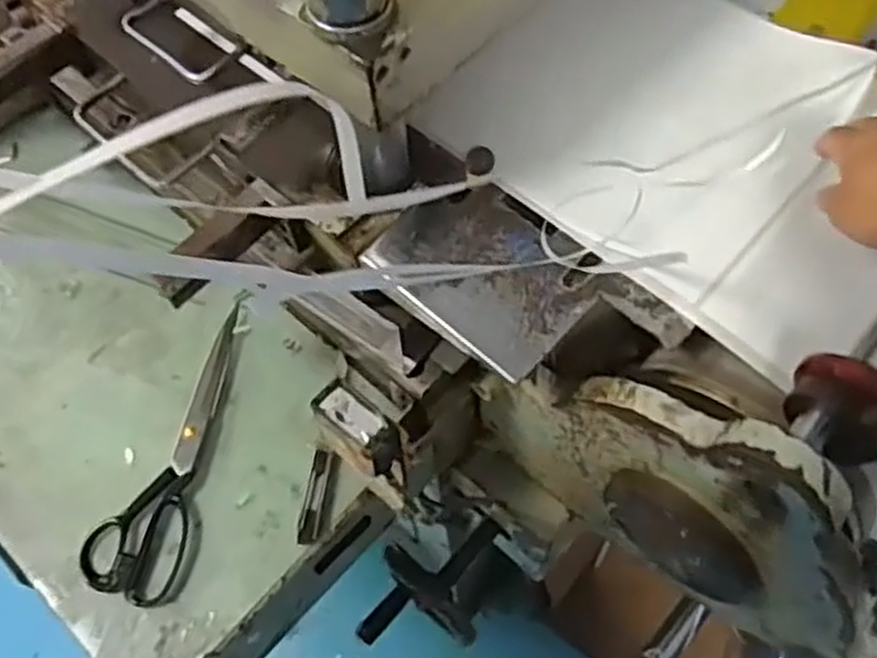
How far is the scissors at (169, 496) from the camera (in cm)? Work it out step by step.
Edges: (240, 313), (78, 567)
Physical span parallel to the image plane ≈ 24.4 cm
Span in the image = √((240 − 78)² + (567 − 313)²) = 301 px
Focal length ≈ 840 px
Depth = focal length × physical span / span in the image = 840 × 24.4 / 301 = 68.1 cm
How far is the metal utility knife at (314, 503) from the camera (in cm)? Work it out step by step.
Edges: (329, 451), (304, 547)
Physical span parallel to the image plane ≈ 7.7 cm
Span in the image = √((329 − 304)² + (547 − 451)²) = 99 px
Depth = focal length × physical span / span in the image = 840 × 7.7 / 99 = 65.3 cm
